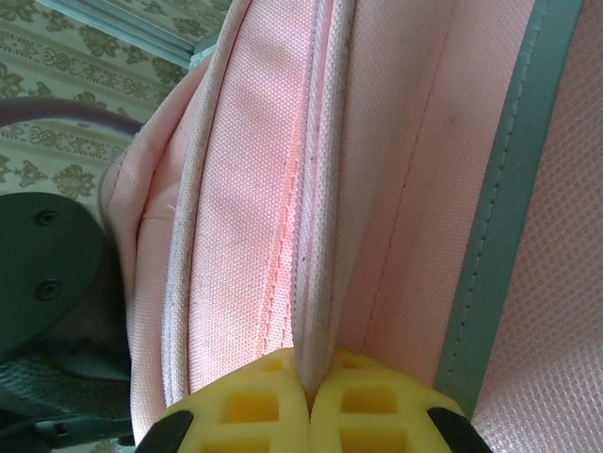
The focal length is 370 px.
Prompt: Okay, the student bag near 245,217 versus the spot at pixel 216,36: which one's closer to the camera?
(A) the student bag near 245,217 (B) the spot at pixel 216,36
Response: A

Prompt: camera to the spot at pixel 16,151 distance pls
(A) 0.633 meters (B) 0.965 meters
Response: A

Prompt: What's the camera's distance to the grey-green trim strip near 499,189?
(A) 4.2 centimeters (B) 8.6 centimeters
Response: B

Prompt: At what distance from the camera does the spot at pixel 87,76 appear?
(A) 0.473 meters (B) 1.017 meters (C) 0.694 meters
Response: C

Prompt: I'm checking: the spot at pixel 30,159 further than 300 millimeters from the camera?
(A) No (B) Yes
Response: B

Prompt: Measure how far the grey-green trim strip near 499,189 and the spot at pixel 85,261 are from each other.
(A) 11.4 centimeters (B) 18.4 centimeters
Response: A

